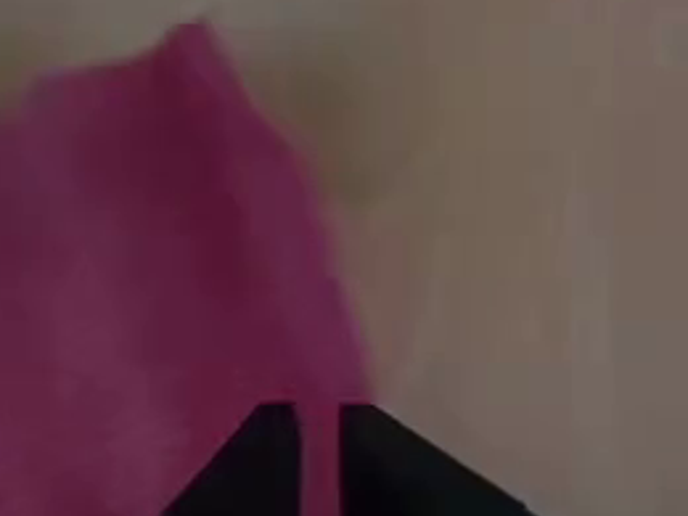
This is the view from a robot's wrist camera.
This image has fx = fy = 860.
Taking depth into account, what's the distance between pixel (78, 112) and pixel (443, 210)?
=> ~6.6 cm
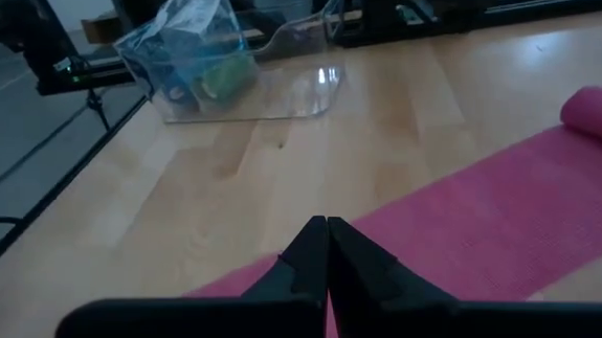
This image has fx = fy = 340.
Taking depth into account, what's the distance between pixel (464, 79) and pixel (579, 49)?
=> ~13.1 cm
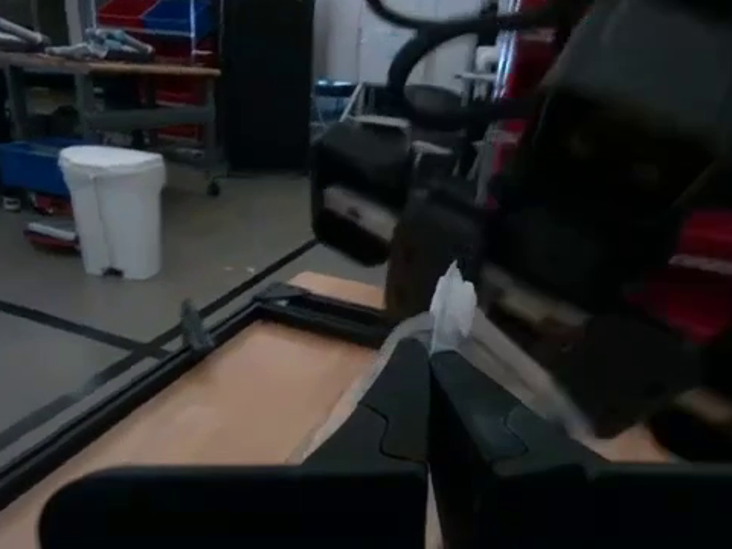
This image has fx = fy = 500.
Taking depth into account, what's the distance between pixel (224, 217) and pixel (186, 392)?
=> ~323.7 cm
